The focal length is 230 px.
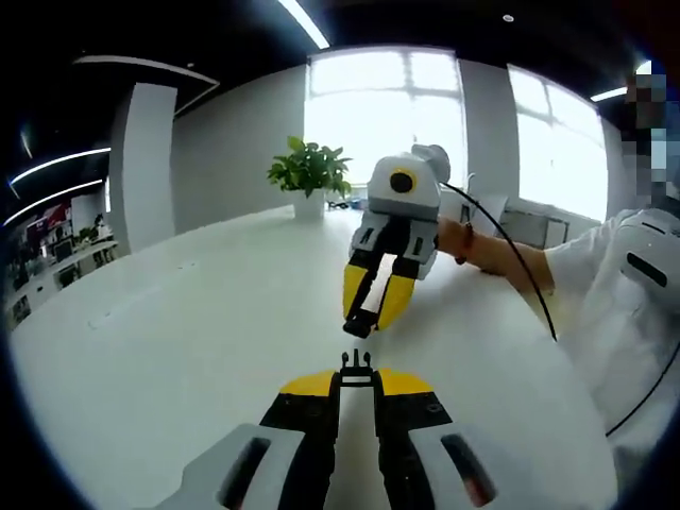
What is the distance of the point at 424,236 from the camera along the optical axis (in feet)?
0.734

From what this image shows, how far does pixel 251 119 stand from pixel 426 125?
1.936 m

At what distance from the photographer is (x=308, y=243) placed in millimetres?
485

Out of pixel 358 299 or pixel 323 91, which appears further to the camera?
pixel 323 91

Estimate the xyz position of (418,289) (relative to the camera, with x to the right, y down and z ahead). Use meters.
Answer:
(0.084, 0.029, 0.268)

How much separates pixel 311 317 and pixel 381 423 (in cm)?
16.0

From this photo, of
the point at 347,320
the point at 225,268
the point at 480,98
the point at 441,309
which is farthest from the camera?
the point at 480,98

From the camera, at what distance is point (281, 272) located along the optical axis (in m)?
0.330

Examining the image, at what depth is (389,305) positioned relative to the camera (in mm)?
179

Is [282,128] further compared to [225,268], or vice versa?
[282,128]

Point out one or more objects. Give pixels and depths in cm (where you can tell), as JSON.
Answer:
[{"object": "broad white table", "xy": [181, 352], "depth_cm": 14.9}, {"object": "white pillar", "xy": [143, 159]}, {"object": "light strip", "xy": [305, 22]}, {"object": "potted green plant", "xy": [308, 171], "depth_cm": 78.4}]

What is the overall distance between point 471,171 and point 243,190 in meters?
2.447

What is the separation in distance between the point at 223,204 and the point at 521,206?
11.106 ft

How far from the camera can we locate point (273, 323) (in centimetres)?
20.4

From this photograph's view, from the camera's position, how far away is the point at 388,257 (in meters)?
0.382

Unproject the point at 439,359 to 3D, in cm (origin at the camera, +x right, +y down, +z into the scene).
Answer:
(6.9, 7.2, 15.4)

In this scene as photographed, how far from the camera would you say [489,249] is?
0.939ft

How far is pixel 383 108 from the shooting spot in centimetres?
182.3
